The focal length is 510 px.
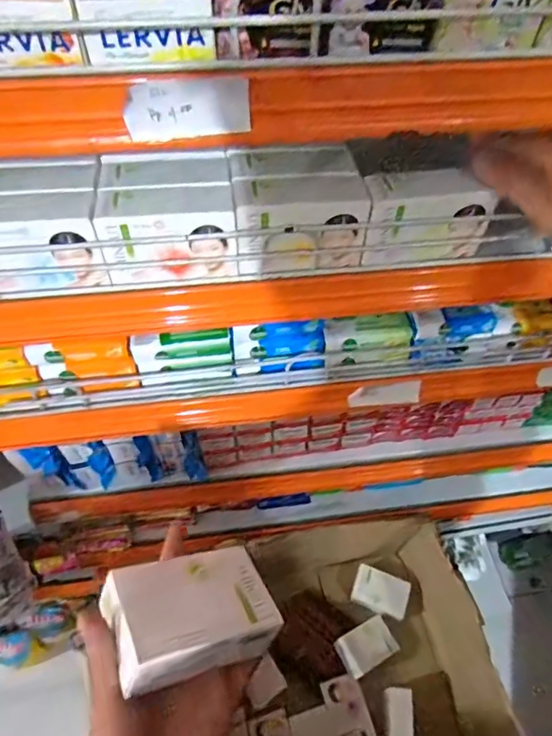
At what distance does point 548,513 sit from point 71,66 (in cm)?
107.8

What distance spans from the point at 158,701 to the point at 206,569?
0.082 m

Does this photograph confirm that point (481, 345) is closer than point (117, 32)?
No

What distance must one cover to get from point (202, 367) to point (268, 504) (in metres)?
0.428

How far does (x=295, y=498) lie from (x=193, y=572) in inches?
21.18

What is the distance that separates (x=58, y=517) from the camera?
671 millimetres

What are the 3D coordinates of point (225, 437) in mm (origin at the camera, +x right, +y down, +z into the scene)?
(-61, 84, 613)

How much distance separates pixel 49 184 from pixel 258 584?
30.6 centimetres

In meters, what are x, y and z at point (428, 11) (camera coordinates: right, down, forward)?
(0.077, -0.180, 0.256)

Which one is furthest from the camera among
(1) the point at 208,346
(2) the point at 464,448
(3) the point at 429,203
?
(2) the point at 464,448

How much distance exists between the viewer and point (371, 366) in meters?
0.507

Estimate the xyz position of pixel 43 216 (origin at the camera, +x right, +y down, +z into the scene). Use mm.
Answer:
(-150, -98, 329)

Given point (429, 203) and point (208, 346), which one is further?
point (208, 346)

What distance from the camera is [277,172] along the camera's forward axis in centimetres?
36.3

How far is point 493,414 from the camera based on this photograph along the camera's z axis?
0.678 metres

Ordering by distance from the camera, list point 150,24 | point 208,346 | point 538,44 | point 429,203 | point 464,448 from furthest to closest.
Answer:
point 464,448
point 208,346
point 429,203
point 538,44
point 150,24

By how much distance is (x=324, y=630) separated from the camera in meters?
0.906

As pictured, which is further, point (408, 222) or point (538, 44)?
point (408, 222)

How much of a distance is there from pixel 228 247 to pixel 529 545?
1164 millimetres

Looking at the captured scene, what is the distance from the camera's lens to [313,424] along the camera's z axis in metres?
0.622

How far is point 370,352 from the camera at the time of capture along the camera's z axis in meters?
0.499

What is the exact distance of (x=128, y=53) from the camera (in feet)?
0.830

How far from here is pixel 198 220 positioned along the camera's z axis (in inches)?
13.36
